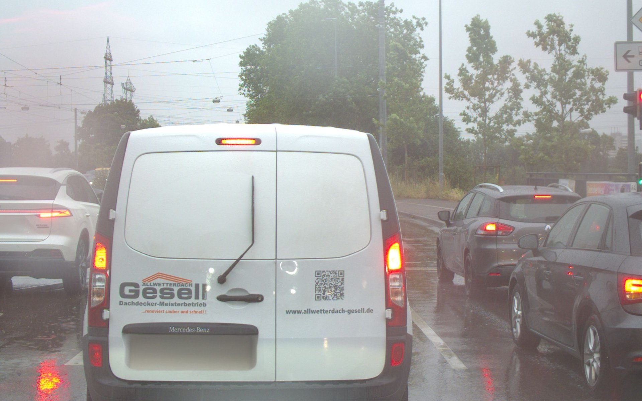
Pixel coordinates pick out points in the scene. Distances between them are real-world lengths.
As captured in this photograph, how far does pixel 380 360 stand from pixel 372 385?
13 cm

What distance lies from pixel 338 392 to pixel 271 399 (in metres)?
0.34

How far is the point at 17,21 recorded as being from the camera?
46.2 feet

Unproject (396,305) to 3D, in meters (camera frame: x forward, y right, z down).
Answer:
(5.79, 0.39, 0.55)

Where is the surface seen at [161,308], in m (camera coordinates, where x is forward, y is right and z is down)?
(5.77, -0.79, 0.56)

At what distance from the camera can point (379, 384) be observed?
580cm

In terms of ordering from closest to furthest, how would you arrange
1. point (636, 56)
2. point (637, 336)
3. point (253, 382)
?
point (253, 382)
point (637, 336)
point (636, 56)

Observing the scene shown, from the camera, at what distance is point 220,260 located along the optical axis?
577cm

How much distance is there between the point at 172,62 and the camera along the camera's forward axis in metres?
5.76

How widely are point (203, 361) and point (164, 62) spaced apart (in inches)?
59.2

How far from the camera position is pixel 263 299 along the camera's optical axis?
576 cm

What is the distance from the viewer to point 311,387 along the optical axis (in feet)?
18.9

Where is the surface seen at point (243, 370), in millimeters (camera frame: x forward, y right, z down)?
(5739, -375, 865)

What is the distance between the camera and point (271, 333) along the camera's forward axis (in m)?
5.74

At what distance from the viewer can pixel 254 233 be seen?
18.9 feet

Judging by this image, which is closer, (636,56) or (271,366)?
(271,366)

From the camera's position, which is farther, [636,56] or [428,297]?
[636,56]

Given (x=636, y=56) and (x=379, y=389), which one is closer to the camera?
(x=379, y=389)

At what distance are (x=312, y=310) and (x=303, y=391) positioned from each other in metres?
0.41

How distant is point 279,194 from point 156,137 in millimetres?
697

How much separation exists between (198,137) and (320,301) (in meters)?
1.04

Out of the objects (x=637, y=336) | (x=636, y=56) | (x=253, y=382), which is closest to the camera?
(x=253, y=382)

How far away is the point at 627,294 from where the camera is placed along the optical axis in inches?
292
